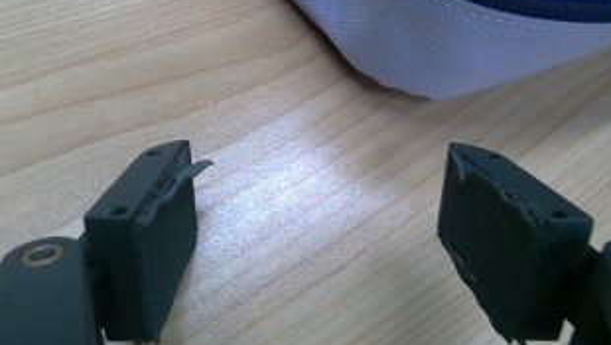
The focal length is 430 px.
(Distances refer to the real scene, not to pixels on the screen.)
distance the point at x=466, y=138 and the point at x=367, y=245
5.3 centimeters
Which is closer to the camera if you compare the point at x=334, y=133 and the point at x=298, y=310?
The point at x=298, y=310, I think.
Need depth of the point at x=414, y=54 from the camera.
The depth is 11.8 centimeters.
